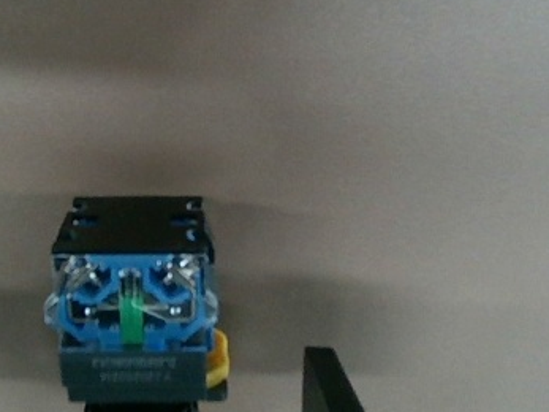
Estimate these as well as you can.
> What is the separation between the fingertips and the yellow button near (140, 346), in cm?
roughly 3.5 centimetres
